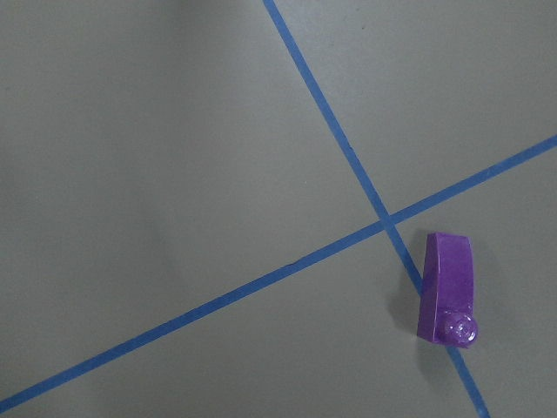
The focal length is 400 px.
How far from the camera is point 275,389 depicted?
14.20 inches

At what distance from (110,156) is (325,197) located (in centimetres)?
21.2

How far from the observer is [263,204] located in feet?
1.264

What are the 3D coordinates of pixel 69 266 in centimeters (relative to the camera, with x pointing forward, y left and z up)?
(38.0, 19.7, -5.1)

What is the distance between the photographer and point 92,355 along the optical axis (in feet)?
1.206

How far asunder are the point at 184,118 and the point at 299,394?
0.917 feet

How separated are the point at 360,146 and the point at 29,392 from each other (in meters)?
0.381

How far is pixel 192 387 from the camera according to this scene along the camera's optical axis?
1.188 feet

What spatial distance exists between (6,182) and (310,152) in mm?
297

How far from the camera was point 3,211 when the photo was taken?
0.388 m

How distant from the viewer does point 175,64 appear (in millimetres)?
408

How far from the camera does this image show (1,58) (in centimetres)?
41.2

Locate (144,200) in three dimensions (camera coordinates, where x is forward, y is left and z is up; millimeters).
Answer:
(387, 129, 10)

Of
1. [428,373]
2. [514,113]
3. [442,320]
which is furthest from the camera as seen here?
[514,113]

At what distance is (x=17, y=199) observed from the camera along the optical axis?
15.34 inches

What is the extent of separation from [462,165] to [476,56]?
11.5cm

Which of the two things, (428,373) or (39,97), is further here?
(39,97)

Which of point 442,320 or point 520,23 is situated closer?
point 442,320

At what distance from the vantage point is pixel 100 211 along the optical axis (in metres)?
0.387

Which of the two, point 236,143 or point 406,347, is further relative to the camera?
point 236,143

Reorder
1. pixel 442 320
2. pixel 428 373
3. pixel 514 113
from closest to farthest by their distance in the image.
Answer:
pixel 442 320 < pixel 428 373 < pixel 514 113

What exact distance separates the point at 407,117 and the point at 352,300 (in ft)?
0.605

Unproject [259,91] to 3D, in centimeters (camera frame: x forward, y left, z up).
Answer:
(40.2, 1.9, 12.0)
